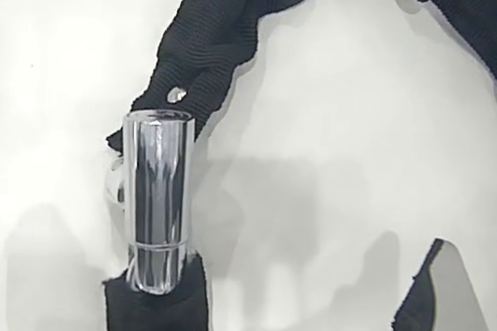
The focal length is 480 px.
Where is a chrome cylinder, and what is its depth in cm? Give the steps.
Location: (159, 201)
Edges: (156, 294), (159, 109)
Span in pixels = sqrt((159 - 156)^2 + (294 - 109)^2) = 185 px
Physical span ≈ 5.0 cm
Distance = focal length * physical span / span in pixels = 480 * 5.0 / 185 = 13.0 cm
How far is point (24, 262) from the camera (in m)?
0.166
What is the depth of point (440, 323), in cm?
9.4
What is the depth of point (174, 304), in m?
0.137
